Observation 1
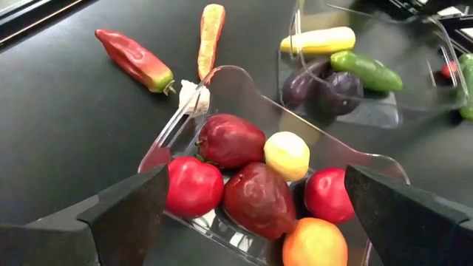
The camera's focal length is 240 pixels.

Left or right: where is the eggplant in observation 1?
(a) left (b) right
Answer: b
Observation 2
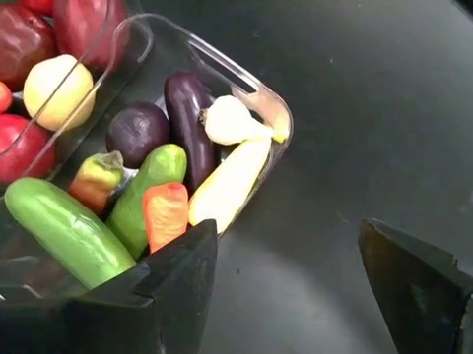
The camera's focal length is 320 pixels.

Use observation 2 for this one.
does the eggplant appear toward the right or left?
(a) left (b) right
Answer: a
